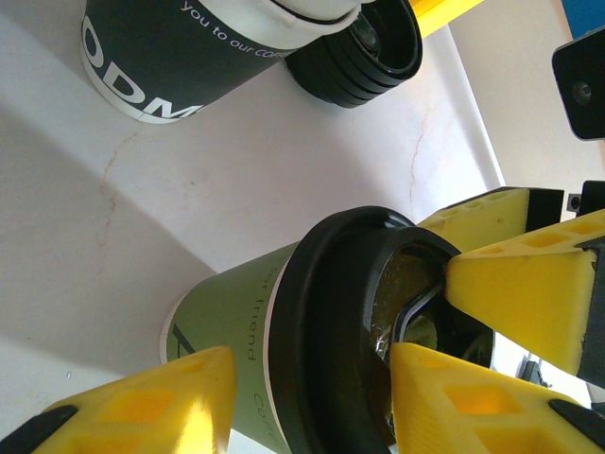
<question>Do you think the black lid at (x=317, y=313) or the spot at (x=4, y=309) is closer to the camera? Answer in JSON.</question>
<answer>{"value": "black lid at (x=317, y=313)"}</answer>
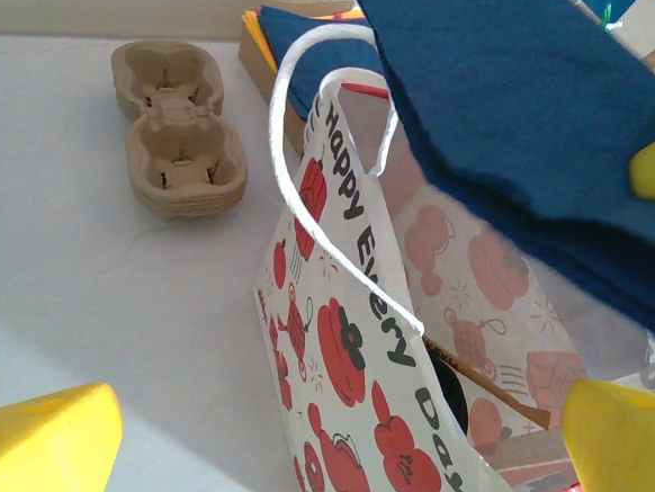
<question>Do you think the brown moulded-pulp two-cup carrier at (x=181, y=140) or the spot at (x=25, y=485) is closer to the camera? Answer in JSON.</question>
<answer>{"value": "spot at (x=25, y=485)"}</answer>
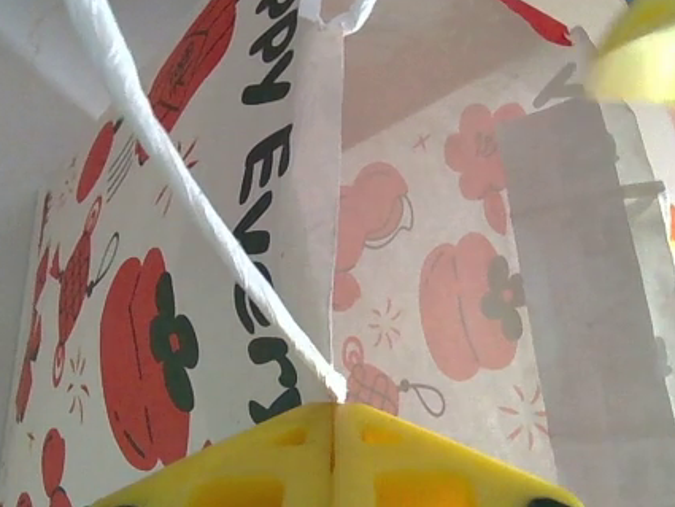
<question>Do you think the spot at (x=169, y=123) or the spot at (x=372, y=485) is closer to the camera? Answer in JSON.</question>
<answer>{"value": "spot at (x=372, y=485)"}</answer>
